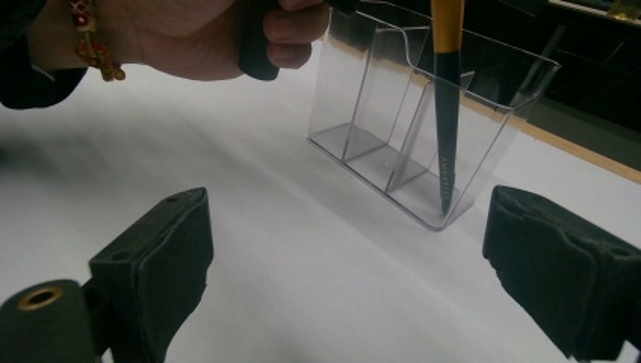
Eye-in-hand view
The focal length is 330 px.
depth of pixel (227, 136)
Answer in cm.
25 cm

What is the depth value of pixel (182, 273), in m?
0.07 m

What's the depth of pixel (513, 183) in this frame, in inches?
11 in

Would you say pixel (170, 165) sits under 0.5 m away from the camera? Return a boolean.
True

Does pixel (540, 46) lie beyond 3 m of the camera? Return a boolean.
False

